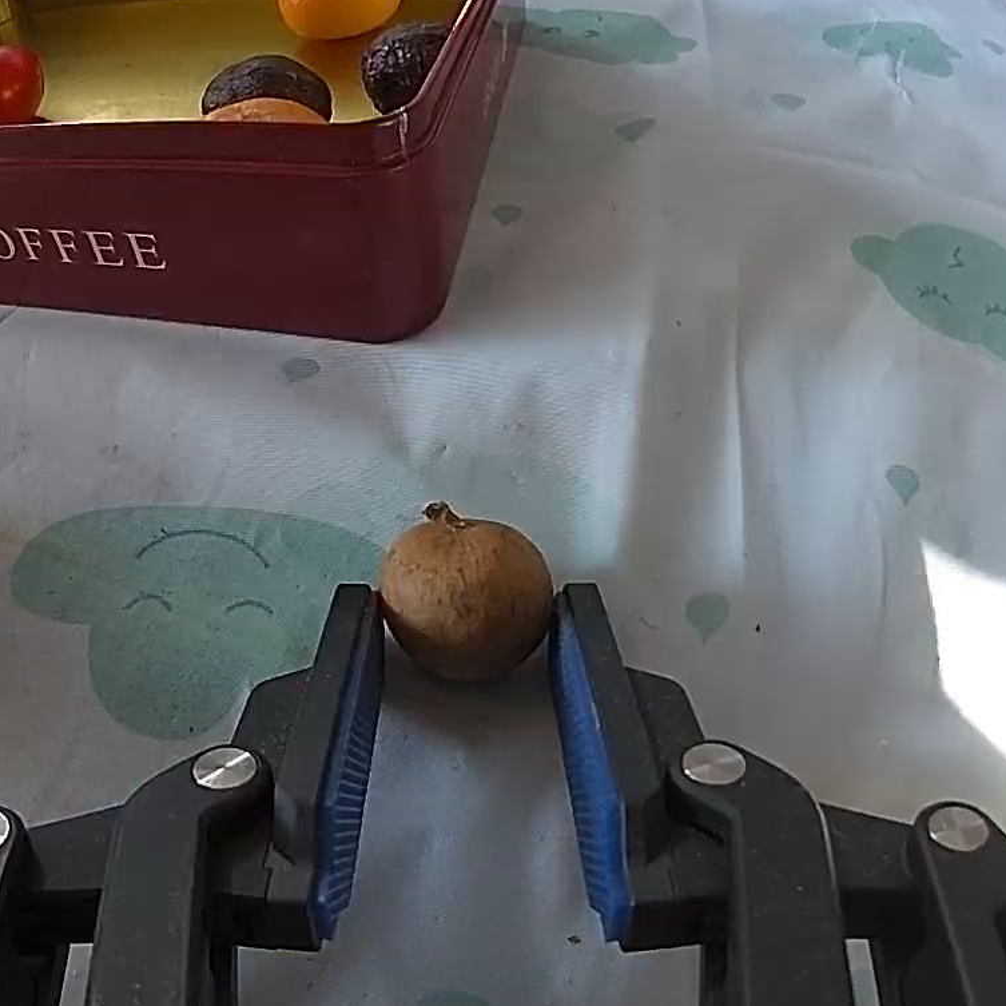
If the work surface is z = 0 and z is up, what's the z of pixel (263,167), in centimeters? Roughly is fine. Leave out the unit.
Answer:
4
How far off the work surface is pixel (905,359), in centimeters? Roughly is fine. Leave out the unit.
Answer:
0
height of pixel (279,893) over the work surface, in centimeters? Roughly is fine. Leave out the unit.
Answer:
4
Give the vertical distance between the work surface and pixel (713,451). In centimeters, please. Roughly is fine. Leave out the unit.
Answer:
0
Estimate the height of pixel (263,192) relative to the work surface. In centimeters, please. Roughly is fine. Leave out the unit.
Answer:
4
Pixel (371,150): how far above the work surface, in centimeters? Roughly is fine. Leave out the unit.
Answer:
4
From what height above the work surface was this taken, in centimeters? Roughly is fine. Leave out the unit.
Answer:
12
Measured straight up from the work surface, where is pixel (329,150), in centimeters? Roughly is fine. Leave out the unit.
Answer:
4
